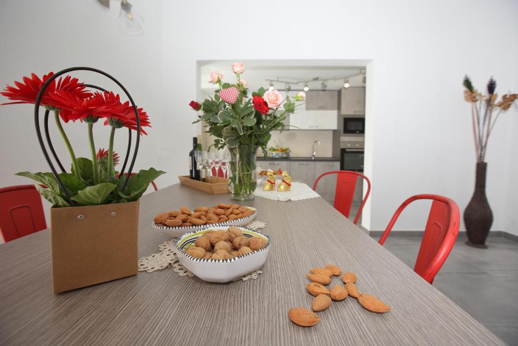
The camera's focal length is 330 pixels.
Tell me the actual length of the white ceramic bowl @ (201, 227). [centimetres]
22.6
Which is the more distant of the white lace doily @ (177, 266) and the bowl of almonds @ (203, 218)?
bowl of almonds
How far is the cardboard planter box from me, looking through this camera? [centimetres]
52.6
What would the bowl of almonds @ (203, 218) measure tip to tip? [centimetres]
25.1
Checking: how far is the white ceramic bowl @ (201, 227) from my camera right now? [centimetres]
68.7
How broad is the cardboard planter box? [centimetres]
16.2
